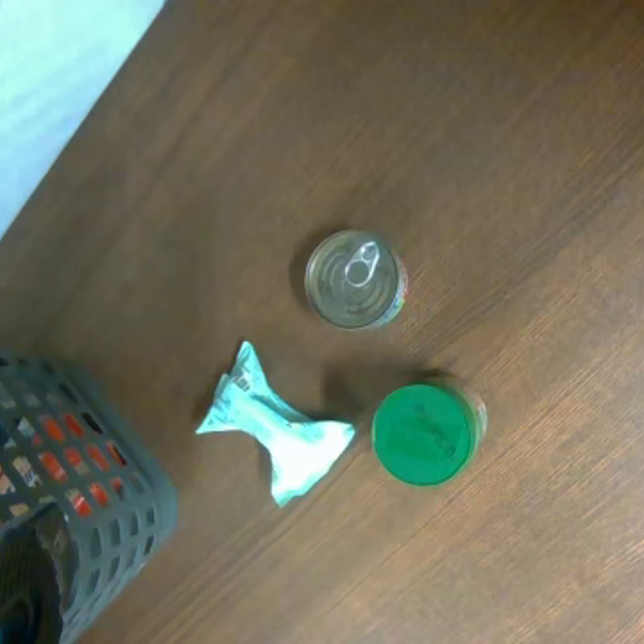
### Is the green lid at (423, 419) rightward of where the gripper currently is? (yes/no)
yes

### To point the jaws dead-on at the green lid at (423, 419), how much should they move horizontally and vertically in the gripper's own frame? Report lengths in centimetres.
3.1 centimetres right; 14.1 centimetres down

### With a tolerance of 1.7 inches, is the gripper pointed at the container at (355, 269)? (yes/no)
no

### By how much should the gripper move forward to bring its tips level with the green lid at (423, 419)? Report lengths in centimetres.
24.1 centimetres

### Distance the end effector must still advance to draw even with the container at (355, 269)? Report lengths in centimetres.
34.7 centimetres

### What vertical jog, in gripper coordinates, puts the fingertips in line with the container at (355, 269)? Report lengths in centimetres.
7.7 centimetres down

